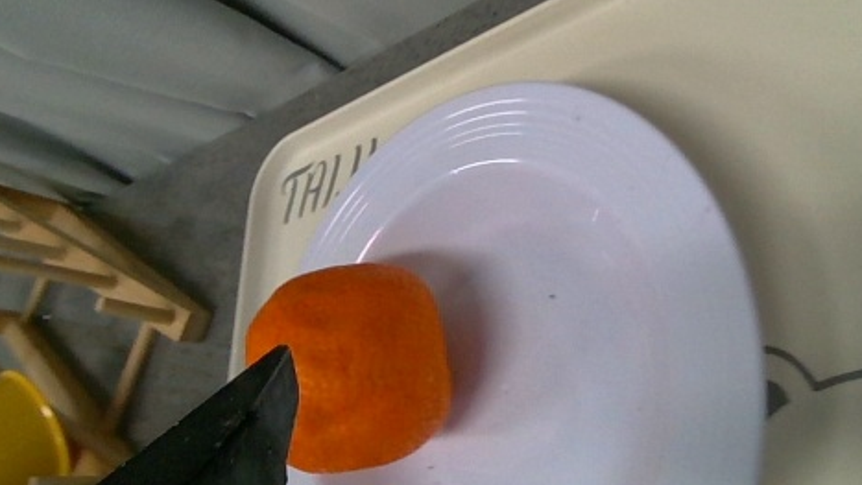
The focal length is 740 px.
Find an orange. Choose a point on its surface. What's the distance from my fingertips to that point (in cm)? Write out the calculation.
Where the fingertips would meet: pixel (581, 366), depth: about 10.0 cm
Orange: pixel (360, 329), depth: about 24.7 cm
Ahead = object depth - fingertip depth = 24.7 - 10.0 = 14.7 cm
Right of the fingertips: about -6.2 cm
Down from the fingertips: about 2.1 cm
Straight-line distance = sqrt(ahead^2 + right^2 + down^2) = sqrt(14.7^2 + (-6.2)^2 + 2.1^2) = 16.1 cm
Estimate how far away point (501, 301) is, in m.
0.29
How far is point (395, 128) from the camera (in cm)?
36.5
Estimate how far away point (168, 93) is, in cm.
41.5
